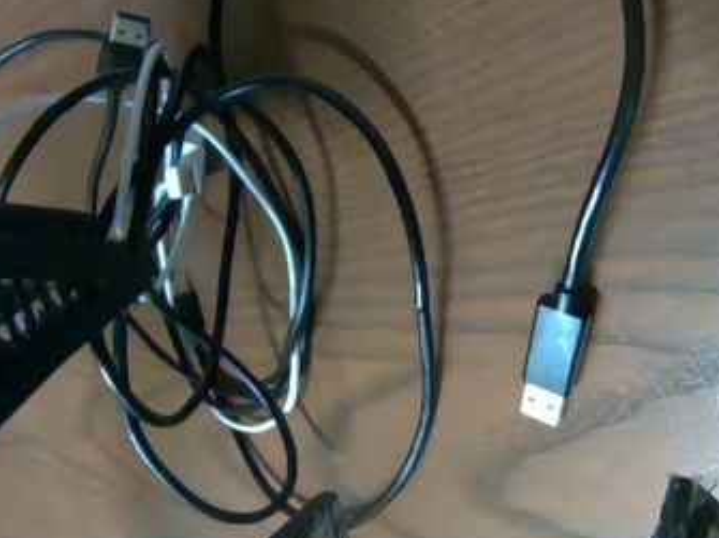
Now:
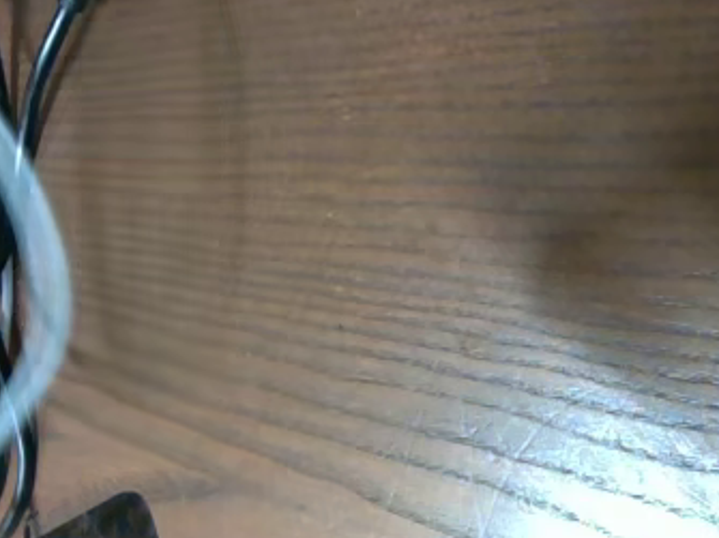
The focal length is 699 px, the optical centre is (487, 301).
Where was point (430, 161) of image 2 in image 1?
[505, 38]
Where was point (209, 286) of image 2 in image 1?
[376, 209]
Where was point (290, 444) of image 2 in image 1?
[462, 313]
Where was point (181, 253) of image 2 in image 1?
[351, 193]
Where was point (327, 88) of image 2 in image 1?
[419, 16]
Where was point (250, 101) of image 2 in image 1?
[369, 52]
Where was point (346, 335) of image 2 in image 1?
[481, 206]
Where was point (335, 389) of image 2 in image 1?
[484, 253]
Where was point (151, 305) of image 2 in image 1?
[341, 242]
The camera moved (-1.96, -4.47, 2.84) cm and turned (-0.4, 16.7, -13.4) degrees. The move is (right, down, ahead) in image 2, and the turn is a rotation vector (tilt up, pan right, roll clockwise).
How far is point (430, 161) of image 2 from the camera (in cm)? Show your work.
In image 1: (505, 38)
Lens distortion: small
Corrected for the turn = (505, 38) rotated by (0.4, -16.7, 13.4) degrees = (363, 14)
Shift in y = 14 − 161 = -147 px
Pixels from centre = 14 − 301 = -287 px
Depth = (focal length × move down − pixels from centre × move ahead) / shift = (699 × (-4.47) − (-287) × 2.84) / (-147) = (-3124.53 − (-815.08)) / (-147) = -2309.45 / (-147) = 15.7 cm
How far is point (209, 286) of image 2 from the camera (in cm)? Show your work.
In image 1: (376, 209)
Lens distortion: small
Corrected for the turn = (376, 209) rotated by (0.4, -16.7, 13.4) degrees = (181, 145)
Shift in y = 145 − 286 = -141 px
Pixels from centre = 145 − 301 = -156 px
Depth = (focal length × move down − pixels from centre × move ahead) / shift = (699 × (-4.47) − (-156) × 2.84) / (-141) = (-3124.53 − (-443.04)) / (-141) = -2681.49 / (-141) = 19.0 cm
